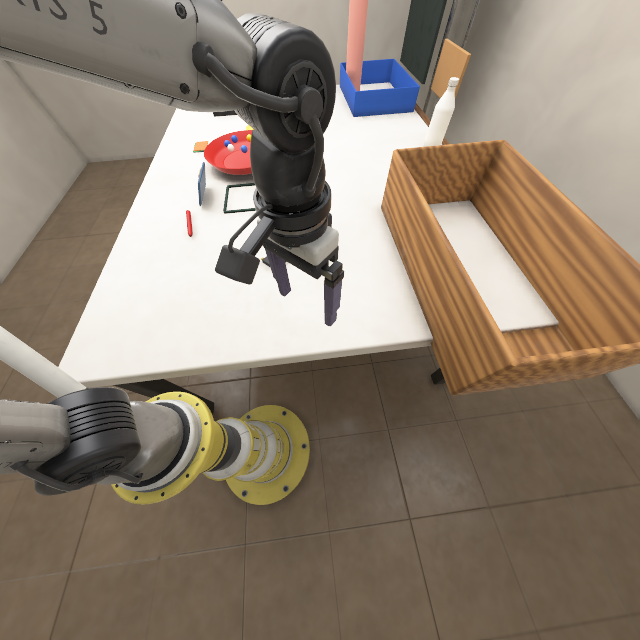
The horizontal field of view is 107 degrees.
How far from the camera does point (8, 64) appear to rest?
1.98 metres

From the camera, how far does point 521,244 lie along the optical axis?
707 millimetres

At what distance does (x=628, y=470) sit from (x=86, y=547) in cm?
246.4

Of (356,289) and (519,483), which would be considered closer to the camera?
(356,289)

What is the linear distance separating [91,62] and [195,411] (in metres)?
0.46

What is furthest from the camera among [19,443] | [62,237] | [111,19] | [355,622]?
[62,237]

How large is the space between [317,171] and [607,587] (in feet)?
5.80

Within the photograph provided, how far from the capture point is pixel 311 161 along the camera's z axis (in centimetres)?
17.2

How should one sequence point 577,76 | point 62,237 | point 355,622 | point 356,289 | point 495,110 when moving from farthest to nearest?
point 62,237
point 495,110
point 577,76
point 355,622
point 356,289

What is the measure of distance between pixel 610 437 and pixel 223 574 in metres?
1.91

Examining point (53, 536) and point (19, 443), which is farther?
point (53, 536)

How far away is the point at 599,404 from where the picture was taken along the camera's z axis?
4.076 ft

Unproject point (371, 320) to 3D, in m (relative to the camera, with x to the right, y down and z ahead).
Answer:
(0.141, 0.001, 0.643)

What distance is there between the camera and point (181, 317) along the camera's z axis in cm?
66.3

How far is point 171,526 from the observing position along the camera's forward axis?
1.03 metres

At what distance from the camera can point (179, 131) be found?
4.101 ft

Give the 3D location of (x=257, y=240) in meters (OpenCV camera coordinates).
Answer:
(-0.051, -0.065, 0.192)

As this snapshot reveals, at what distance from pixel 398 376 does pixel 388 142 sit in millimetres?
1209

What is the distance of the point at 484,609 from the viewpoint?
35.03 inches

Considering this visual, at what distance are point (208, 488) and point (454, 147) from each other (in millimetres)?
1669

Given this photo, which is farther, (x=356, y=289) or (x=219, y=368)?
(x=356, y=289)

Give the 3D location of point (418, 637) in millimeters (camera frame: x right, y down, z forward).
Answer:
(362, 1166, 859)

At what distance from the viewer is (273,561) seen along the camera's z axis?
38.19 inches
